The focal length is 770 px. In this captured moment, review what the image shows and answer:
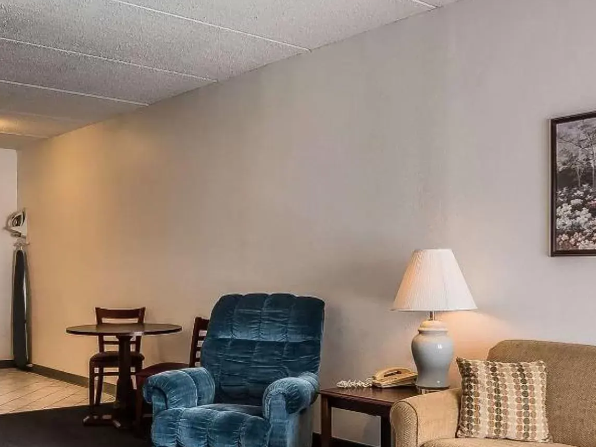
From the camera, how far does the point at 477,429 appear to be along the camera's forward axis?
3452 mm

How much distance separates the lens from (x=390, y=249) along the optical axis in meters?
4.66

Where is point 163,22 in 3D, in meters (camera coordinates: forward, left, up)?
(4.53, 0.79, 1.15)

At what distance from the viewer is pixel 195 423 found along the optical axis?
412 centimetres

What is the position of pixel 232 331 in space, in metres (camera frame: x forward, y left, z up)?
(4.82, 0.42, -0.68)

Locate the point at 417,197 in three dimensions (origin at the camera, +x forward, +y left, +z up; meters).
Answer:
(4.54, -0.64, 0.13)

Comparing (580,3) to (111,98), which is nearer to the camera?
(580,3)

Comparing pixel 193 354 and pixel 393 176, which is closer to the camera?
pixel 393 176

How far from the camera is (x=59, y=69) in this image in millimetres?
5385

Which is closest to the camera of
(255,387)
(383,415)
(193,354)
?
(383,415)

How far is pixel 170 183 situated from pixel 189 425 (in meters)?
2.67

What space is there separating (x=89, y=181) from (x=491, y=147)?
4312 millimetres

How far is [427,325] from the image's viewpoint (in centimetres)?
399

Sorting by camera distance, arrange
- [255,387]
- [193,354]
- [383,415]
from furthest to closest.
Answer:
[193,354]
[255,387]
[383,415]

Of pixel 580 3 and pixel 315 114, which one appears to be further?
pixel 315 114

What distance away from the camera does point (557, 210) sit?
395cm

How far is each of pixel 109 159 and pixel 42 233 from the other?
162 centimetres

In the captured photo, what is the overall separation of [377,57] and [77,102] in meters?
2.80

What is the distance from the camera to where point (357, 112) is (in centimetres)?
490

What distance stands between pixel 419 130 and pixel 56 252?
4.63 metres

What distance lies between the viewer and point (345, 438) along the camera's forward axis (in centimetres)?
479

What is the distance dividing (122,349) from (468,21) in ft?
10.6

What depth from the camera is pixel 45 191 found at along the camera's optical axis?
804 centimetres
